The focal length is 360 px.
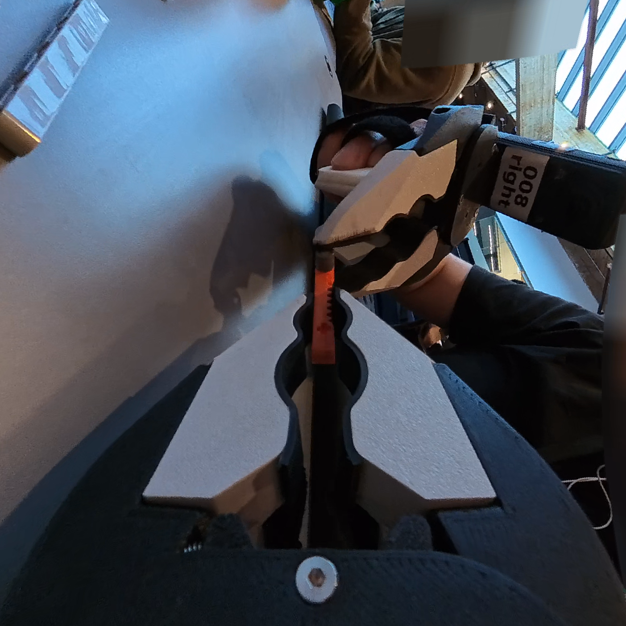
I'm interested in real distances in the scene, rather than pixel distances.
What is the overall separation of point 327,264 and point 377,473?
3.75 inches

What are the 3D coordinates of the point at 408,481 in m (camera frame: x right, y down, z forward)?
(0.018, 0.031, 0.065)

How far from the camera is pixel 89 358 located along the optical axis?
0.300ft

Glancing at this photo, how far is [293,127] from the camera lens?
12.82 inches

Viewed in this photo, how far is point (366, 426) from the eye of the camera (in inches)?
3.00

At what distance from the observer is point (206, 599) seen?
0.047 meters

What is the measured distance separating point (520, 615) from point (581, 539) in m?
0.020

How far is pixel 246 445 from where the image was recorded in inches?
2.89

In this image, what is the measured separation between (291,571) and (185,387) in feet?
0.170

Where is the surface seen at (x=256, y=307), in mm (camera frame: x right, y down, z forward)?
(-27, -2, 177)

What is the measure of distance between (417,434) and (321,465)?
122 millimetres

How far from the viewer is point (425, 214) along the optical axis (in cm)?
22.2

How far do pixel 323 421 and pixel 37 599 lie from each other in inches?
6.10

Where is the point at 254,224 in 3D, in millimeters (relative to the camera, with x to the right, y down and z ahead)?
(-31, -48, 201)

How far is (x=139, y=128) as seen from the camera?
134 millimetres

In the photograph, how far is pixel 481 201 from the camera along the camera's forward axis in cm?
24.3

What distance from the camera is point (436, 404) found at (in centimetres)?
8.1
